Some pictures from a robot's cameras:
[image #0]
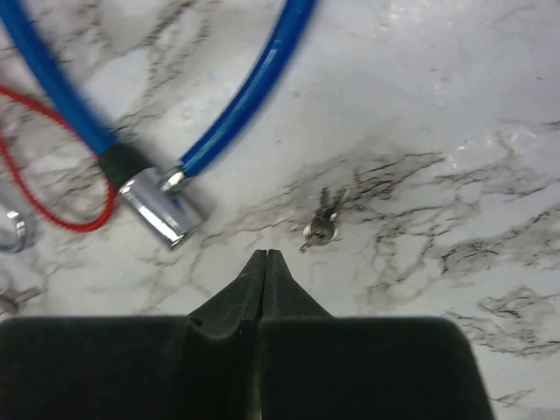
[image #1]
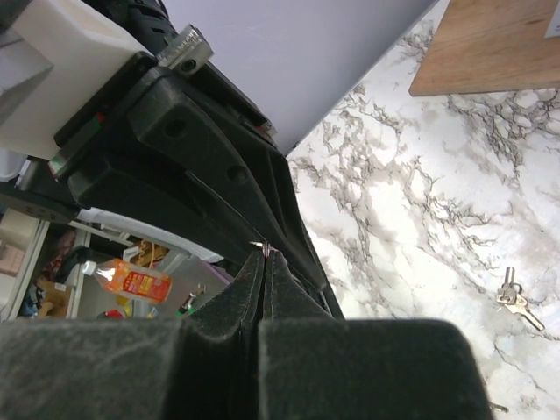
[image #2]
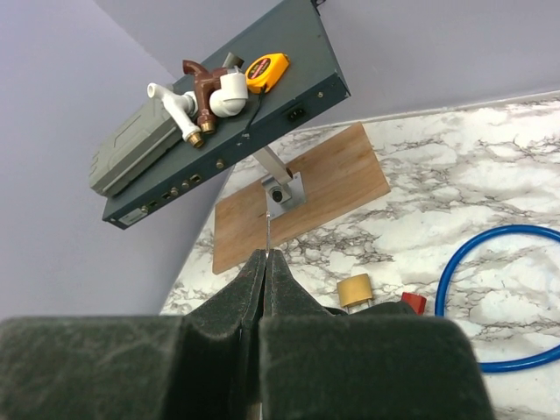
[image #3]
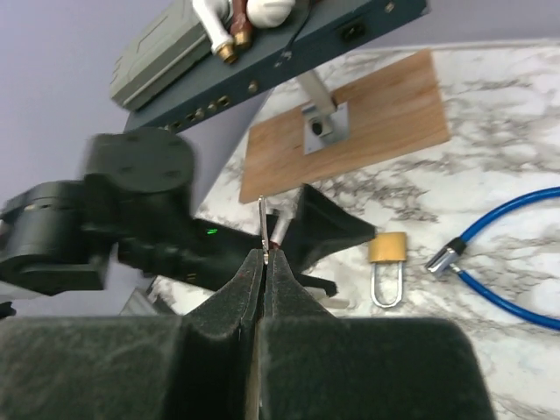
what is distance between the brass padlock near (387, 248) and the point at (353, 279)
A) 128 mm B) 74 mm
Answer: B
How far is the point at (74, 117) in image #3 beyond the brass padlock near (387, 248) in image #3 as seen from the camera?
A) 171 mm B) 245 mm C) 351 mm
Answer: A
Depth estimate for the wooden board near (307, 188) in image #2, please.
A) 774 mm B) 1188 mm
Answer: A
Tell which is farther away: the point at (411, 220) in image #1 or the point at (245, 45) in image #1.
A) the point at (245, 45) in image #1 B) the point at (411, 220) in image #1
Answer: A
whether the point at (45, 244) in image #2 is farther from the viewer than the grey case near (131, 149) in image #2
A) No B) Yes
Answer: B
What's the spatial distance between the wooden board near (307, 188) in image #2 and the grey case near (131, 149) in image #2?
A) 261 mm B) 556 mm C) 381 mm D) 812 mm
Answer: C
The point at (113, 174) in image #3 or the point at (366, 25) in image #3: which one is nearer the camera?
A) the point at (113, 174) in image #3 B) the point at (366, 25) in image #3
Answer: A
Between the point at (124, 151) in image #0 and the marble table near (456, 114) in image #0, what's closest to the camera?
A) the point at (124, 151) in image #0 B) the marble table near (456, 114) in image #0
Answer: B
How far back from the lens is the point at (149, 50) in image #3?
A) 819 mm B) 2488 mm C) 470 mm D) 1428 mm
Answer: C
